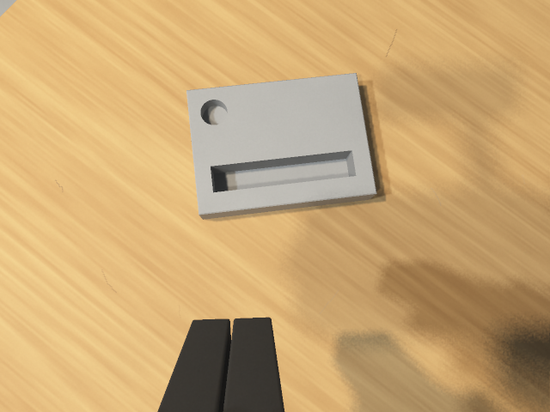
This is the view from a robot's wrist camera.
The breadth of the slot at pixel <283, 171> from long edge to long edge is 13 mm.
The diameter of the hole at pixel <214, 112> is 13 mm.
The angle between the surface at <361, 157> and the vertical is 90 degrees.
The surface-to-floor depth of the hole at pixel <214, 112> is 8 mm.
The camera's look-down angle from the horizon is 80 degrees.
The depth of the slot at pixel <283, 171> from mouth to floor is 15 mm.
